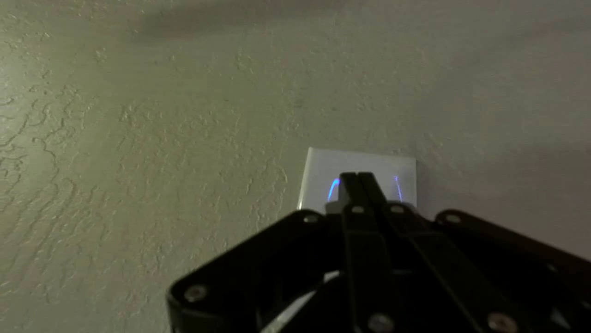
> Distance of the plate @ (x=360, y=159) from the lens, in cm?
25.6 cm.
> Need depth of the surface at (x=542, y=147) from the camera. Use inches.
9.8 in.
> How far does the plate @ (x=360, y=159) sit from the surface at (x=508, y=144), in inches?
4.3 in.
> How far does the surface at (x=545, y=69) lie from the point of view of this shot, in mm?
287 mm.
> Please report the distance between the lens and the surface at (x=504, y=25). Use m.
0.317 m.
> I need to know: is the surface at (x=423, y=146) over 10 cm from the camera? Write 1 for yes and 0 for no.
1
